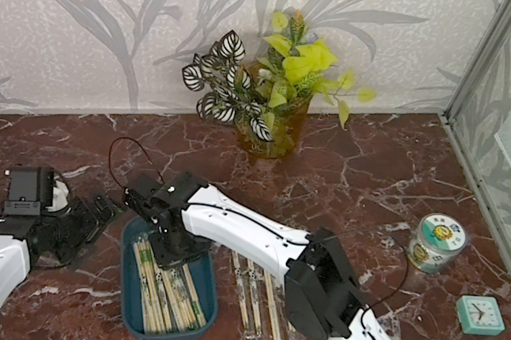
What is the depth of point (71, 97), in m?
1.237
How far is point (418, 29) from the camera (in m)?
1.102
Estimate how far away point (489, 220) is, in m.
1.071
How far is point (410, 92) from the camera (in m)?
1.235
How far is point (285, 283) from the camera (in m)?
0.602
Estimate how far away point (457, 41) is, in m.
1.121
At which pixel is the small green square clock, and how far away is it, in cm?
(476, 316), 88.2 cm
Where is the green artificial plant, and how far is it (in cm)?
(274, 92), 96.9 cm
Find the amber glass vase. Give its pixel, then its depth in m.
(284, 125), 1.184 m
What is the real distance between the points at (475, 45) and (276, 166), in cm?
52.6
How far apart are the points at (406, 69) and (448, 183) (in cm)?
28.8
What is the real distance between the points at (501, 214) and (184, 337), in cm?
75.2
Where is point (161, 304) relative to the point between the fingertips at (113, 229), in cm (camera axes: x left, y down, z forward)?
-8.2, 14.2, 3.1
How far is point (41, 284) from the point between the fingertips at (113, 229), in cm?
20.0
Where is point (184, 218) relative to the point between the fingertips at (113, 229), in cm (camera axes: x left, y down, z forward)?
-13.0, -4.1, -17.2
